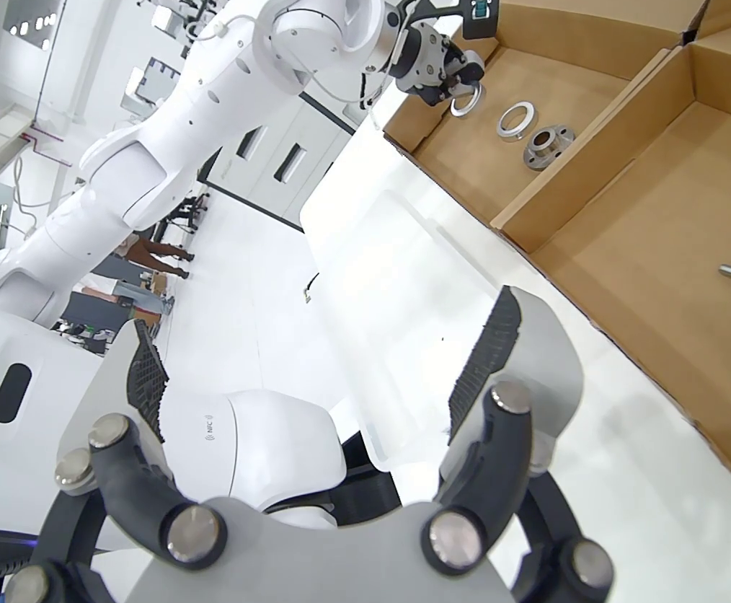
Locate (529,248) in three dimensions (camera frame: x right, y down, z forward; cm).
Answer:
(17.3, -5.7, 38.8)

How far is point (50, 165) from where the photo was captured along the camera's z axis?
15.617 ft

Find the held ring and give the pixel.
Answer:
[464,104]

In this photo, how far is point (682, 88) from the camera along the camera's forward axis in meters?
0.311

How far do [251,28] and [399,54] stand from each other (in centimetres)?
17.1

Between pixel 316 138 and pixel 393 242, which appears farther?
pixel 316 138

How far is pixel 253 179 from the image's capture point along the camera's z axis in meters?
0.979

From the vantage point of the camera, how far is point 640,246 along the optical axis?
0.325 metres

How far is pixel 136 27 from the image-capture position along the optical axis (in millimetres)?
3990

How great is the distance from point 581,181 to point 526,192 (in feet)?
0.180

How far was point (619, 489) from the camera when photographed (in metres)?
0.283

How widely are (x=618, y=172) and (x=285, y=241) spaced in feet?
8.141

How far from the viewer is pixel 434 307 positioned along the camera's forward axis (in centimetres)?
47.4

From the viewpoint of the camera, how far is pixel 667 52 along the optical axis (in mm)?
290

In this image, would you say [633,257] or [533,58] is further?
[533,58]

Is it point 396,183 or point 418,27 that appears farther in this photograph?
point 396,183

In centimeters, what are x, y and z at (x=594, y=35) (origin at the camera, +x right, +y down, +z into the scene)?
(24.9, -28.8, 37.4)

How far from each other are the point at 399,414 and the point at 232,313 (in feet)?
9.462
